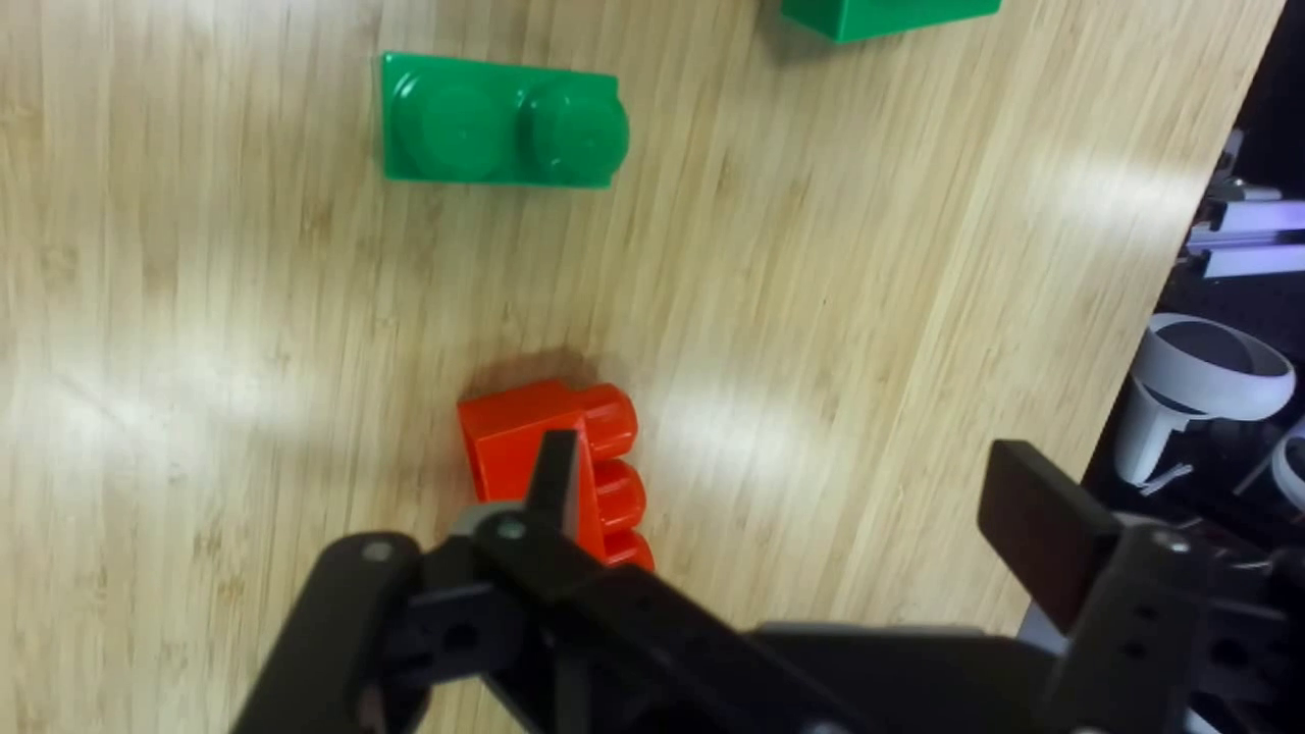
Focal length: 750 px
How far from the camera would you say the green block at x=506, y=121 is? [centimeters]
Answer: Maybe 18.6 centimeters.
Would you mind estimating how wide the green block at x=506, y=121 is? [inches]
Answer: Looks like 1.2 inches.
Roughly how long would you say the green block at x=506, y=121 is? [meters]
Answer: 0.061 meters.
